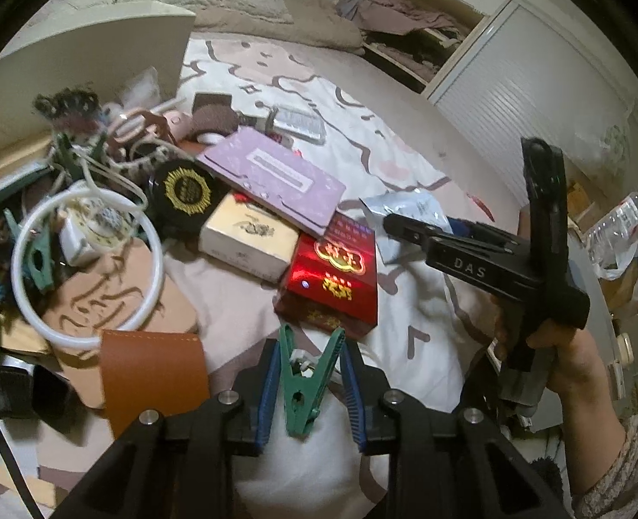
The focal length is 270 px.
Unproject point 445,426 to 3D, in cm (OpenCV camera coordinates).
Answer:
(4.0, 5.1, 6.4)

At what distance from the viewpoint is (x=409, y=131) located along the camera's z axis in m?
0.567

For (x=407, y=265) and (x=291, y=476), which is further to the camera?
(x=407, y=265)

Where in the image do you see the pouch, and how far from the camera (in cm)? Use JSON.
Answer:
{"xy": [406, 208], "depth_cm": 23.4}

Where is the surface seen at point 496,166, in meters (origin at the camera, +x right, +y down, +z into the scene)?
(0.773, -0.419, 0.922)

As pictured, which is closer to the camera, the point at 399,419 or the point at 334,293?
the point at 399,419

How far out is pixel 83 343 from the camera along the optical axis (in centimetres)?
8.0

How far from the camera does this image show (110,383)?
67mm

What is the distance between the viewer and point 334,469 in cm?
10.9

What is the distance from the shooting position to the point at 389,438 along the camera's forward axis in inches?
2.45

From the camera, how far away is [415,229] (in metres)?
0.195

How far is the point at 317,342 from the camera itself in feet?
0.481

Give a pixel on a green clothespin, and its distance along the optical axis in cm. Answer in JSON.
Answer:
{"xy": [309, 386], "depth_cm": 10.7}

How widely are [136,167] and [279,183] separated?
0.094 meters

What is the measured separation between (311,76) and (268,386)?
1.878 ft

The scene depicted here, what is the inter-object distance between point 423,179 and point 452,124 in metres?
0.909

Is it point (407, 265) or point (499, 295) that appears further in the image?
point (407, 265)

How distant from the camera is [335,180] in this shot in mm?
201

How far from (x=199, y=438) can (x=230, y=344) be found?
0.073 meters
